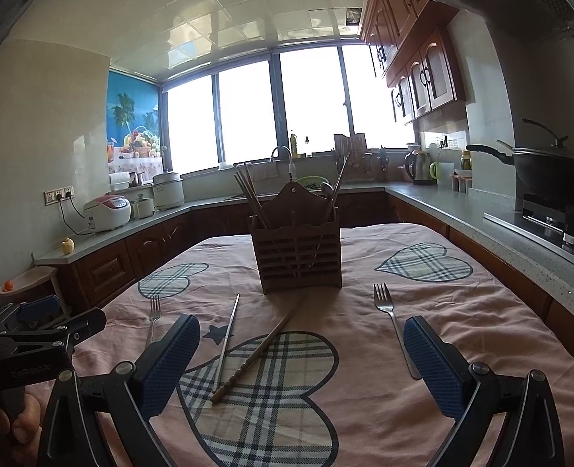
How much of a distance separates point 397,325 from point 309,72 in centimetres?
229.8

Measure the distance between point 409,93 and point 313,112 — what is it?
916 millimetres

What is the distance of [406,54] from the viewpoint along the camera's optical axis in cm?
107.9

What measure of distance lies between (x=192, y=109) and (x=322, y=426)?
8.662 ft

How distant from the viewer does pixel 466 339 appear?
19.9 cm

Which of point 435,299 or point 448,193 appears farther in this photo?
point 448,193

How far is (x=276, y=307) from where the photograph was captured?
1.157ft

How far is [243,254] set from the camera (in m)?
0.612

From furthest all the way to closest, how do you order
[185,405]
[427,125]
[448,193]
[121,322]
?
[427,125], [448,193], [121,322], [185,405]

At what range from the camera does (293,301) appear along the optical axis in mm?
366

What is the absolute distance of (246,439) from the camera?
0.148m

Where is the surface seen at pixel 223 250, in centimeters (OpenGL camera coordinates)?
(-17.9, -4.7, -67.0)

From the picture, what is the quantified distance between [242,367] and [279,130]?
83.72 inches

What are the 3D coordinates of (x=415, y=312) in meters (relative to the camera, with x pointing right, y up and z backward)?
(0.169, -0.104, -0.280)

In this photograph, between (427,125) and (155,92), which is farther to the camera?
(155,92)

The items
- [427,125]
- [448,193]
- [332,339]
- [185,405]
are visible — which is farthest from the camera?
[427,125]

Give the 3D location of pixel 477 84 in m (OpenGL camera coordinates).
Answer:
(0.740, 0.611, -0.609)

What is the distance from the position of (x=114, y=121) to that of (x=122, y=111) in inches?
5.71

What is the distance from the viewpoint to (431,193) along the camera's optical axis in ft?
3.278

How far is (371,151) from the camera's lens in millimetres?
1782

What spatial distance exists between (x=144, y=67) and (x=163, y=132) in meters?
0.762

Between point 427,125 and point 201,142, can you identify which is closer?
point 427,125

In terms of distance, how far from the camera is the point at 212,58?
1895 mm
